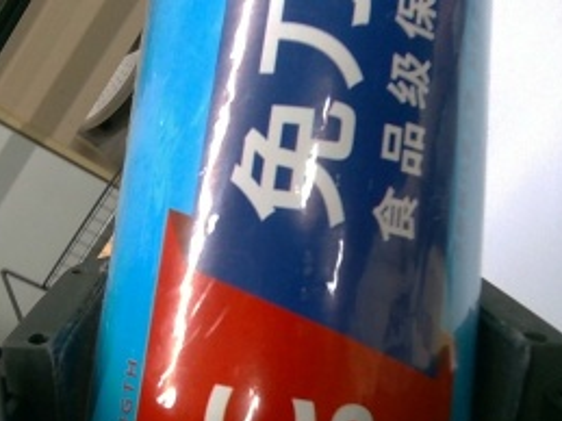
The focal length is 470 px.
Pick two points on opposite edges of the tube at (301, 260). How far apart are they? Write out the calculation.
Physical size ≈ 5.5 cm
Edge pixels: (113, 254), (478, 267)
Size in the image = √((478 − 113)² + (267 − 254)²) = 365 px
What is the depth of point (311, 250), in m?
0.06
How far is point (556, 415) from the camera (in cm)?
6.8
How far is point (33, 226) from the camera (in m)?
1.38
